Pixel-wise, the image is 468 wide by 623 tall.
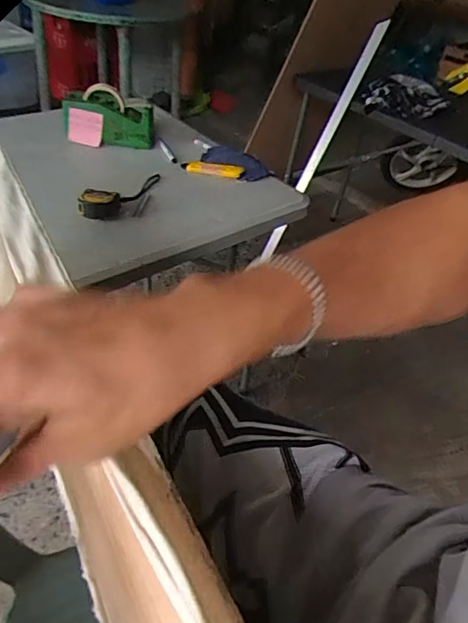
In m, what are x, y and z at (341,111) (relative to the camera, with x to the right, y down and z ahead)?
(0.369, -0.686, 1.666)

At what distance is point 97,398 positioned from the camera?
0.642ft

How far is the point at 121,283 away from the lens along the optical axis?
82.4 centimetres

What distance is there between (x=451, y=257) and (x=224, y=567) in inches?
11.75

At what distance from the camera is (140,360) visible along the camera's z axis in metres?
0.200

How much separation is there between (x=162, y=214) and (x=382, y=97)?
1018 millimetres

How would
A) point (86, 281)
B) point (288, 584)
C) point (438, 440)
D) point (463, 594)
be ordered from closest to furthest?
point (463, 594), point (288, 584), point (86, 281), point (438, 440)

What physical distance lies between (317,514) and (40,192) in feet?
3.237

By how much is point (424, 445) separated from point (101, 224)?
1.244 metres

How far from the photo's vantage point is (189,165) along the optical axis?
3.664 feet

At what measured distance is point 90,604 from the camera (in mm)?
762

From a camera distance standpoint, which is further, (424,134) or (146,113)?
(424,134)

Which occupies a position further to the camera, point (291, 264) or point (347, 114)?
point (347, 114)

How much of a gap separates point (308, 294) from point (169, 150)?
1.028m

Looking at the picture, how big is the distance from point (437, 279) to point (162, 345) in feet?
0.547

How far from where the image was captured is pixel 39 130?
1.098m

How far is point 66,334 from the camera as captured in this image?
0.673 feet

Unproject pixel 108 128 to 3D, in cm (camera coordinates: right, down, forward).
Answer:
(-29.9, -43.7, 115.5)

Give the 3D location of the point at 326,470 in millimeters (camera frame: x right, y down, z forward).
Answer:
(77, 133, 404)

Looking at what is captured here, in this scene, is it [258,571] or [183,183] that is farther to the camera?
[183,183]

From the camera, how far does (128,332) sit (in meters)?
0.206

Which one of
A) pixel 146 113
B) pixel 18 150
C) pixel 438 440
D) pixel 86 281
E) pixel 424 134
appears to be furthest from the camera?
pixel 424 134

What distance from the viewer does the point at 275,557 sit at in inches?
14.93
